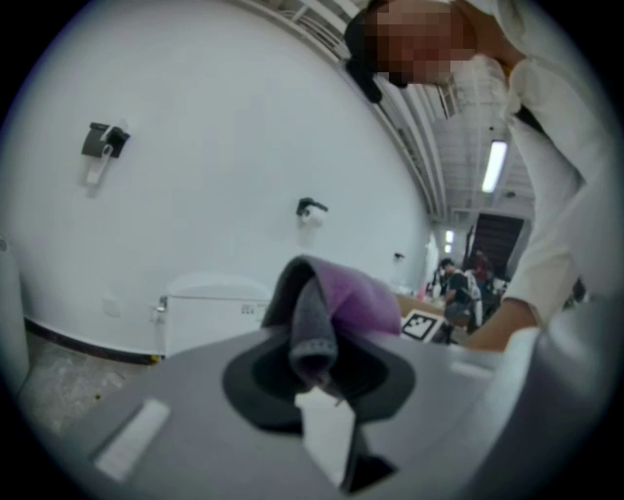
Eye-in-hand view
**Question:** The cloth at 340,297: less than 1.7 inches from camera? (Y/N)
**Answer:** N

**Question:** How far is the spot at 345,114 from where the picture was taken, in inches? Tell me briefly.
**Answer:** Along the camera's viewing axis, the spot at 345,114 is 38.0 inches out.

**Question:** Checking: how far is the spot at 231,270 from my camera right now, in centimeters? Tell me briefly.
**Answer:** In camera coordinates, the spot at 231,270 has a depth of 67.5 centimeters.

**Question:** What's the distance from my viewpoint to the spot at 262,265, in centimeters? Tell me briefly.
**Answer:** From the viewpoint of this photo, the spot at 262,265 is 77.8 centimeters away.

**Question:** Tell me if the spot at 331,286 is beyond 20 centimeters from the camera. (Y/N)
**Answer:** N

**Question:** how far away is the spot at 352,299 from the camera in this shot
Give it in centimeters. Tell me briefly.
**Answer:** The camera is separated from the spot at 352,299 by 10.3 centimeters.

